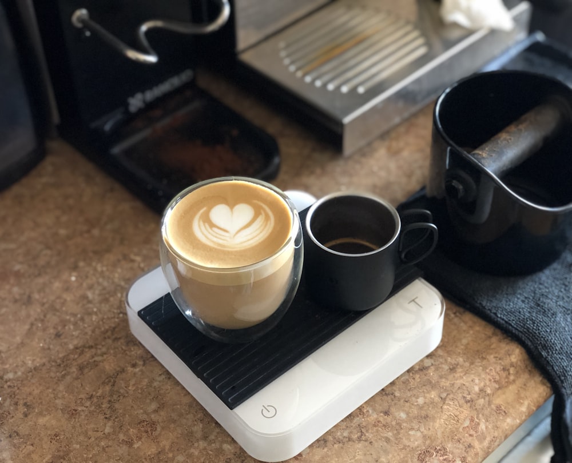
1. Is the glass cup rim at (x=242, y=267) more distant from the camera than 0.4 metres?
yes
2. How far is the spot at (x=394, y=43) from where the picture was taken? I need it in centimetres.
92.0 centimetres, roughly.
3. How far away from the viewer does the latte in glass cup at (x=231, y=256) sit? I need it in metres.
0.639 metres.
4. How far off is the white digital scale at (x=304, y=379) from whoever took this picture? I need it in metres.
I'd estimate 0.672 metres.
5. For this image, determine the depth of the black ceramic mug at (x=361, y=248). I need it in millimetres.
The camera is 710 millimetres from the black ceramic mug at (x=361, y=248).
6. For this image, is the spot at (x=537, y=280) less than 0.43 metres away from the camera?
no
